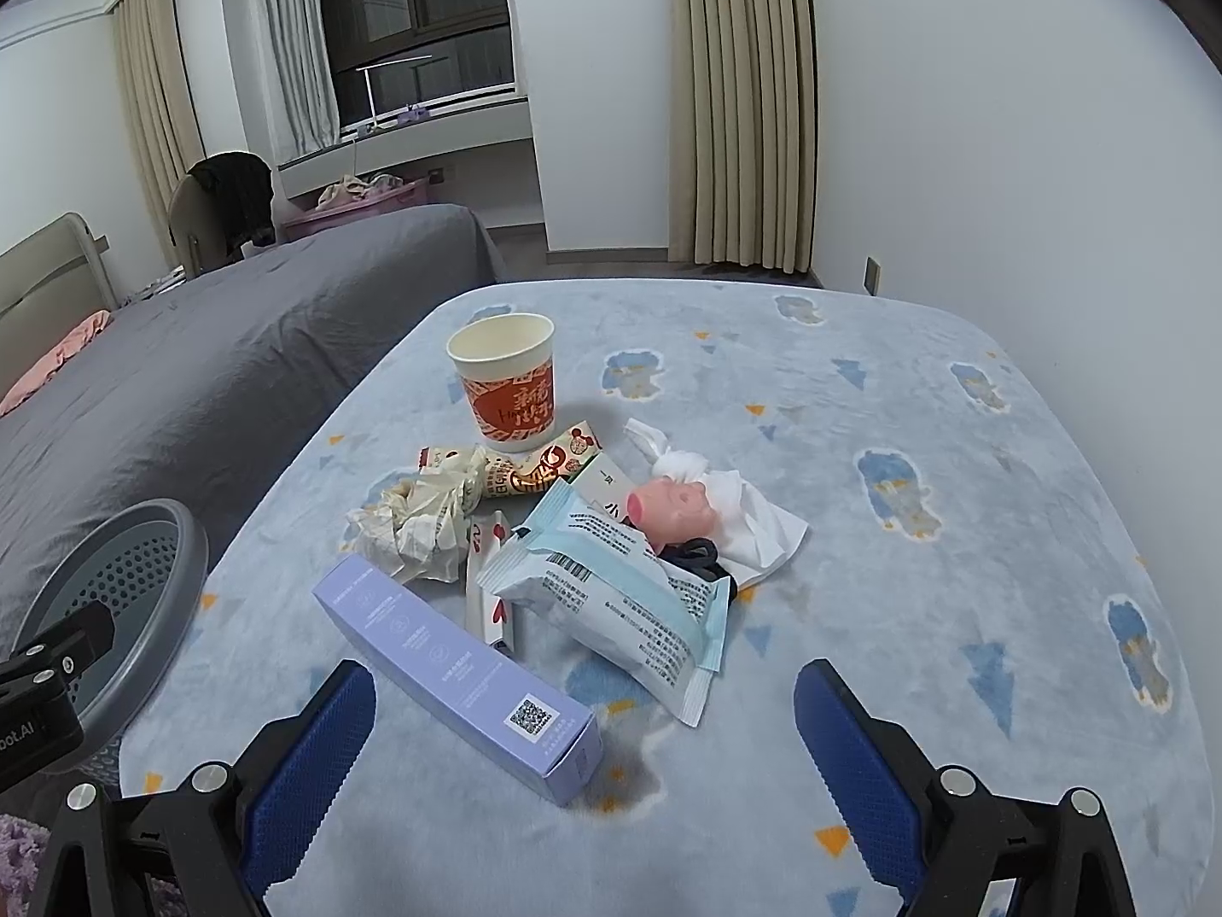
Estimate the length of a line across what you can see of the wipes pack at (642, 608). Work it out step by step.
Actual span ≈ 11.2 cm
Edge pixels: (519, 526), (720, 660)
Span in the image = sqrt((720 - 519)^2 + (660 - 526)^2) = 242 px
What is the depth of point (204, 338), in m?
0.66
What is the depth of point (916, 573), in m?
0.26
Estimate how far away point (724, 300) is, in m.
0.53
